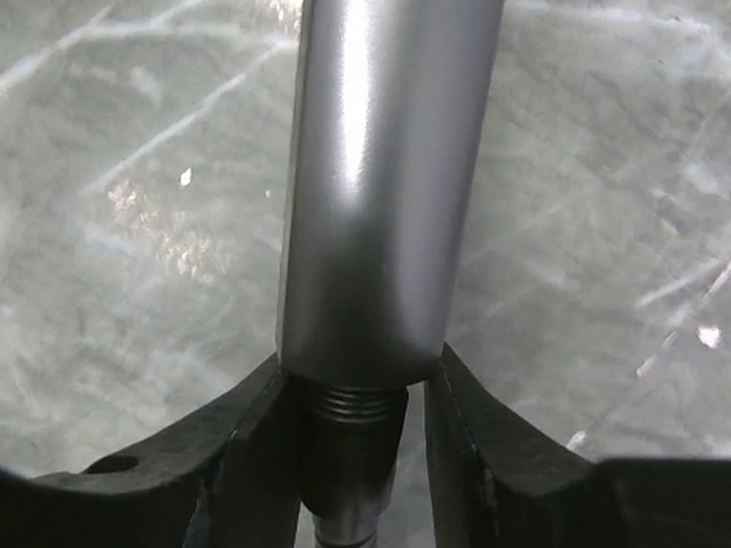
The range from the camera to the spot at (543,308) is 160 mm.
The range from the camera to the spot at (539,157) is 153 mm.
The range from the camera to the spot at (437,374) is 118 mm.
